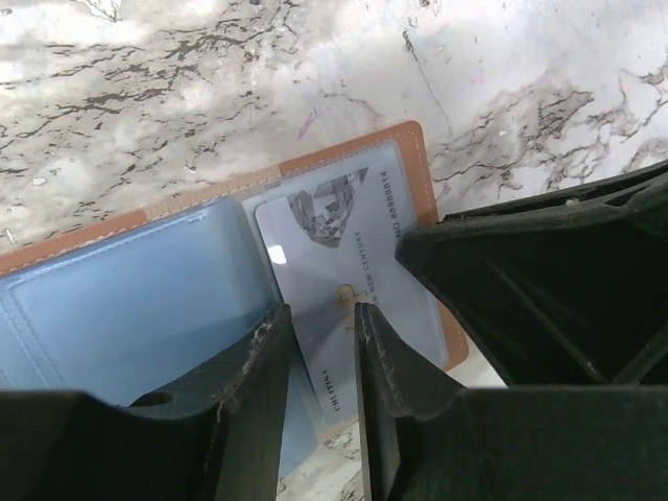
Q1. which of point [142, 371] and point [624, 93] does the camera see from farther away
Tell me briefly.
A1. Point [624, 93], it's more distant.

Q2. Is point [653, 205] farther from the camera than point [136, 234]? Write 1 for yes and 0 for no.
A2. 0

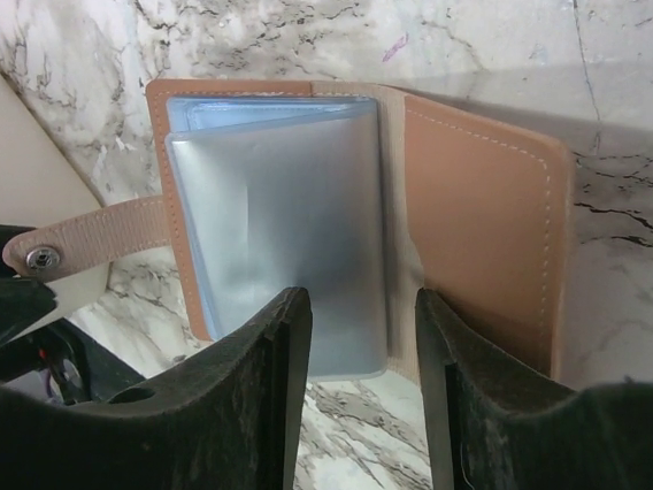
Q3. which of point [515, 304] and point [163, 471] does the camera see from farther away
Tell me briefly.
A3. Point [515, 304], it's more distant.

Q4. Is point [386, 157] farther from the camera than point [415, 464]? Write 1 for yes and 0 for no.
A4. 0

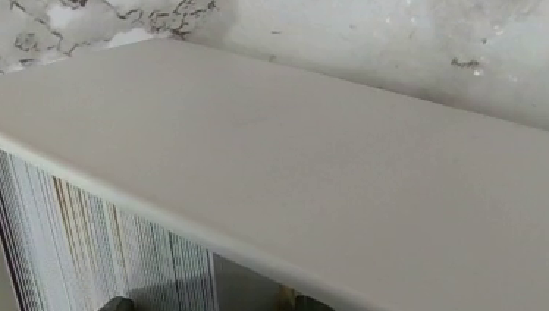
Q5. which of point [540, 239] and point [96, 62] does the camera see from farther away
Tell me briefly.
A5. Point [96, 62], it's more distant.

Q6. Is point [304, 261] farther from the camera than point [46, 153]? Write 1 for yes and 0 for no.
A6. 0

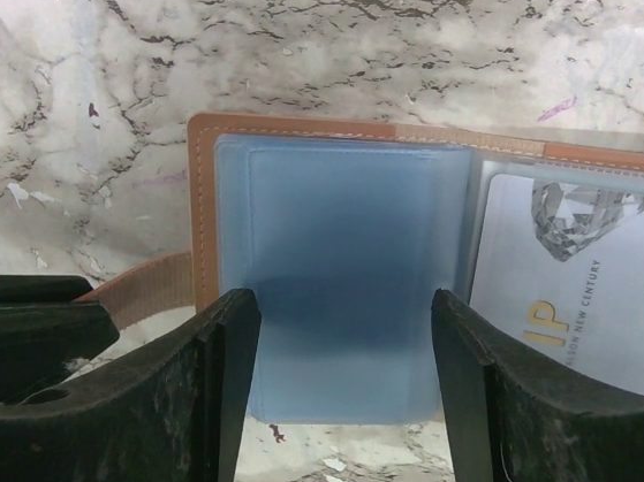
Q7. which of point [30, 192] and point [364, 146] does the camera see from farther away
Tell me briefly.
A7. Point [30, 192], it's more distant.

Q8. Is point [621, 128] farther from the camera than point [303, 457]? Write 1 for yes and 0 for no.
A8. 0

